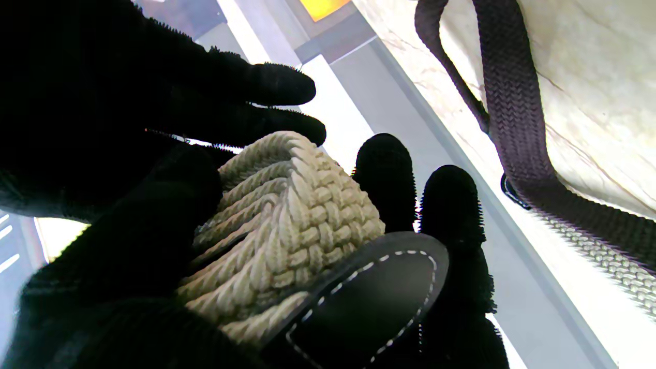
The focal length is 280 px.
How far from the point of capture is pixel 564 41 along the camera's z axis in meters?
0.147

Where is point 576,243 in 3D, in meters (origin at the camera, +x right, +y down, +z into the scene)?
(0.160, 0.038, 0.184)

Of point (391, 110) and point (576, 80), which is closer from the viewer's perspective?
point (576, 80)

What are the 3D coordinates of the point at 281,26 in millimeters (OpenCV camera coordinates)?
(-74, -249, 454)

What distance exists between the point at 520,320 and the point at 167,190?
414 mm

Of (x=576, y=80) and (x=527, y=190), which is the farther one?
(x=527, y=190)

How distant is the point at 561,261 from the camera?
0.300 m

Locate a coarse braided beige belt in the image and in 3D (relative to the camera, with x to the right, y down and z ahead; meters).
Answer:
(286, 216), at (-0.009, 0.007, 0.062)

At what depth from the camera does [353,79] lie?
0.424m

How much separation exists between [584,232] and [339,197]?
0.609ft

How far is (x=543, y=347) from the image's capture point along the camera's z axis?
0.330 metres

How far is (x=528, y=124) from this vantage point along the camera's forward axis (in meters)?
0.198

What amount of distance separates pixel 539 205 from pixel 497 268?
0.184 metres

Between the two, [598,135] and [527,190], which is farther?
[527,190]

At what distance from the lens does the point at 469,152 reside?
0.365 meters

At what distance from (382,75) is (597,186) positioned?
0.300 m

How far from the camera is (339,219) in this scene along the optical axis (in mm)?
65

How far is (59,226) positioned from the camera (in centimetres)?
45.2
